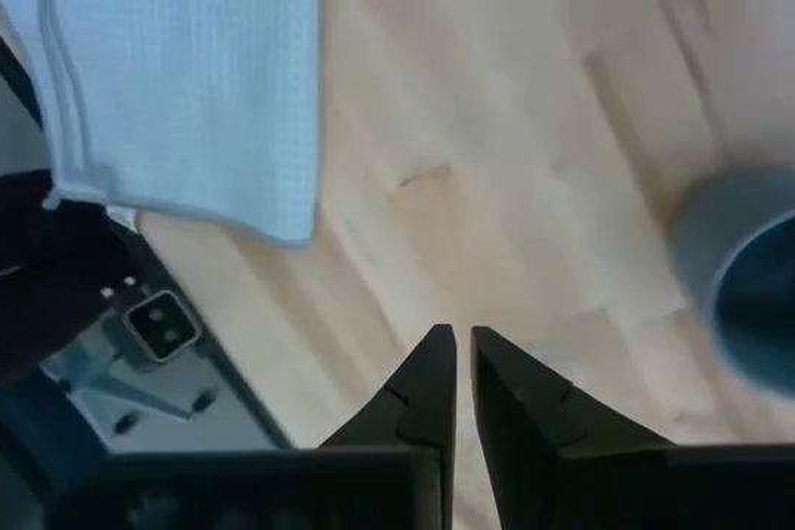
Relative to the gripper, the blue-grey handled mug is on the right.
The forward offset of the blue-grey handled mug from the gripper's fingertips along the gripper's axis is 0.145 meters.
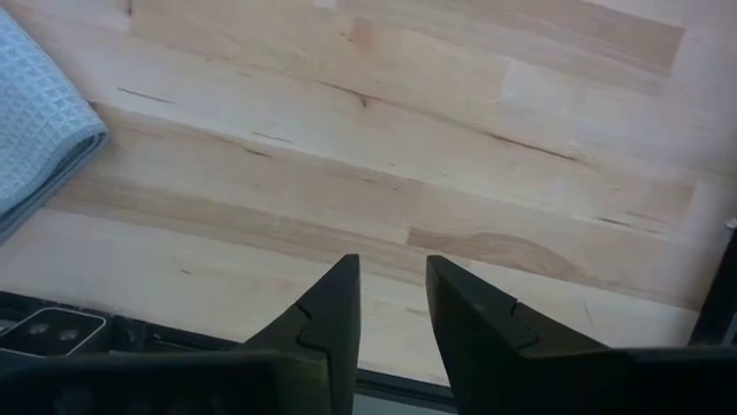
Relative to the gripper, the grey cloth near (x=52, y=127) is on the left.
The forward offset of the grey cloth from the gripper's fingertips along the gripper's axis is 0.121 meters.
